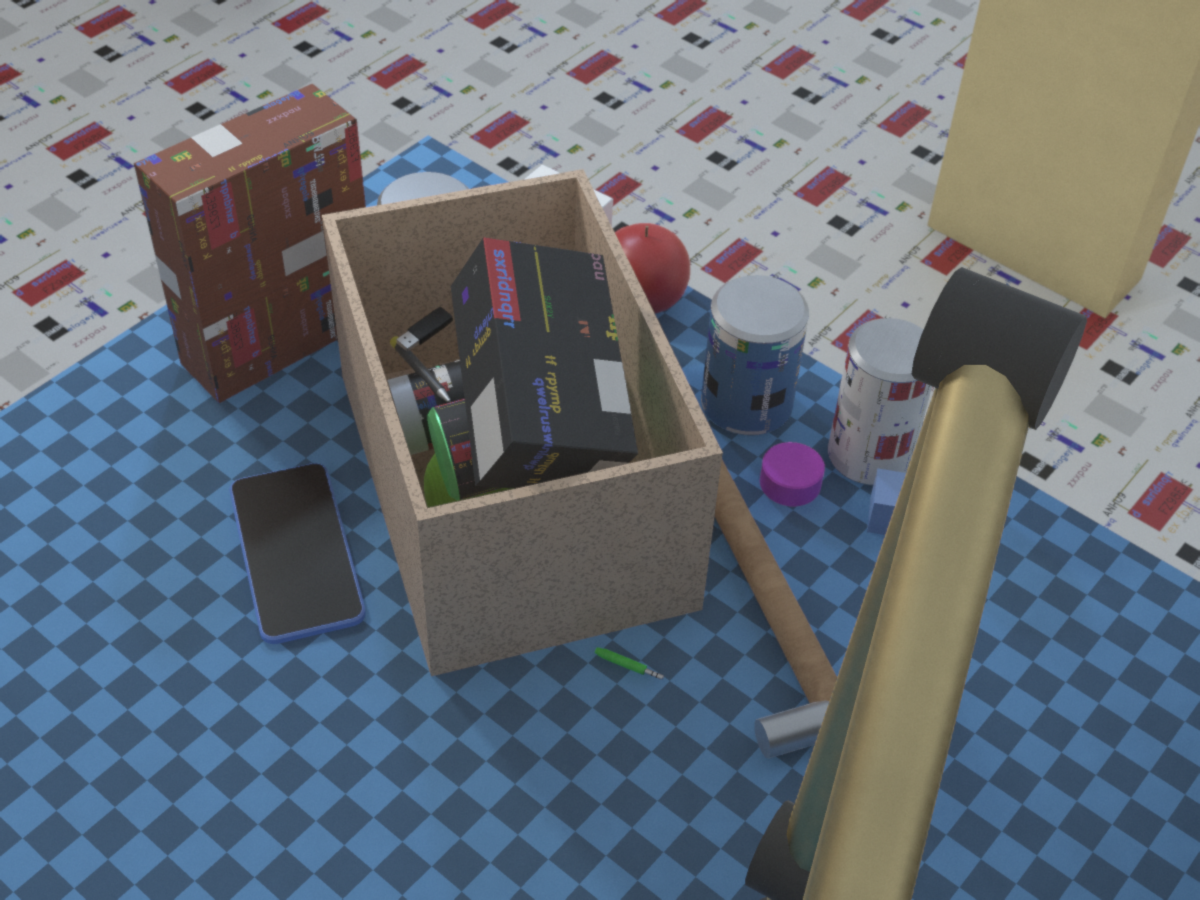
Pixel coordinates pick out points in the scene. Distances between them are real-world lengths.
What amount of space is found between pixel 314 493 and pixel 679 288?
0.347 m

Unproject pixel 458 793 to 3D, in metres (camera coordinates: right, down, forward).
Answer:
(-0.093, 0.225, 1.051)

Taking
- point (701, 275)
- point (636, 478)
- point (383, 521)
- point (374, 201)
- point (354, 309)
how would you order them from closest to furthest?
point (636, 478) → point (354, 309) → point (383, 521) → point (374, 201) → point (701, 275)

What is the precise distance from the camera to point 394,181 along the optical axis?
1413 mm

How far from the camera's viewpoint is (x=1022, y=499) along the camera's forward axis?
4.050ft

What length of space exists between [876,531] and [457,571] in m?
0.346

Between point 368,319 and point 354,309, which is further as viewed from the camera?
point 368,319

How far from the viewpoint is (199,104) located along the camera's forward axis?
2.950 m

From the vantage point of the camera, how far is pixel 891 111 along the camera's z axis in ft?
9.835

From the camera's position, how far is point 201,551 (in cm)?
117.8

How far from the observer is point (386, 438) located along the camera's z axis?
3.481 ft

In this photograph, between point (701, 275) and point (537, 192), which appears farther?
point (701, 275)

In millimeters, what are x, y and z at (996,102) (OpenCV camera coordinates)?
(625, -548, 2531)

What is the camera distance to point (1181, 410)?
2502mm

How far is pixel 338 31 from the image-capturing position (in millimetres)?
3118

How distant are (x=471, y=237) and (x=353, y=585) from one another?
0.280 metres

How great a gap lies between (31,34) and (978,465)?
112.05 inches
